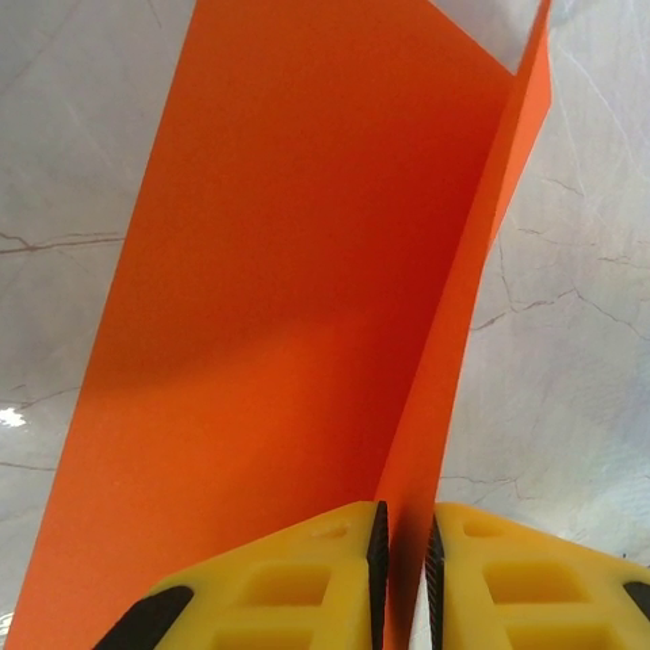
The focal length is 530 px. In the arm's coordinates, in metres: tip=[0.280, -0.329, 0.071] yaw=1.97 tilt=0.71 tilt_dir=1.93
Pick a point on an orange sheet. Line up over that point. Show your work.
Orange sheet: at (341, 149)
Spot straight below the gripper: (264, 400)
Error right in the picture ≈ 0.026 m
Error up in the picture ≈ 0.055 m
Picture right, in the arm's axes = (cos(yaw), sin(yaw)) = (cos(1.97), sin(1.97)) = (-0.389, 0.921)
Picture up, in the arm's axes = (-sin(yaw), cos(yaw)) = (-0.921, -0.389)
Move = error right · picture right + error up · picture up = 0.026 · (-0.389, 0.921) + 0.055 · (-0.921, -0.389) = (-0.061, 0.003) m
New position = tip + move = (0.280, -0.329) + (-0.061, 0.003) = (0.219, -0.326) m
Distance to move = √((-0.061)² + 0.003²) = 0.061 m
Lined up before the move (within 0.02 m)? 0.061 ≥ 0.02, so no
